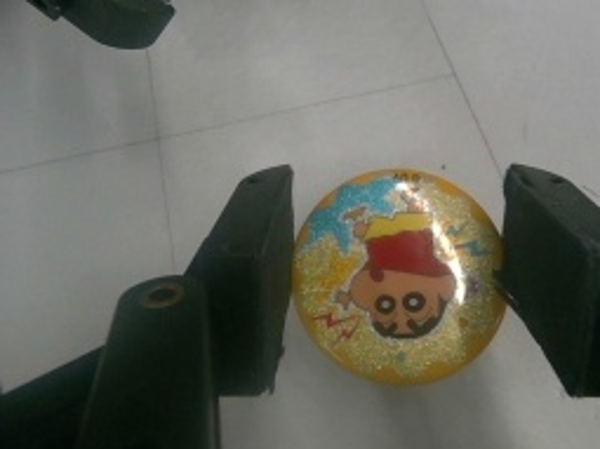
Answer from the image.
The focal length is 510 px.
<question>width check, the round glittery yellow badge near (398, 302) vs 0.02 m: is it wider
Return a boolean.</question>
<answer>True</answer>
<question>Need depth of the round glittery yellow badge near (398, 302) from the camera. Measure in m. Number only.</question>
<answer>0.082</answer>
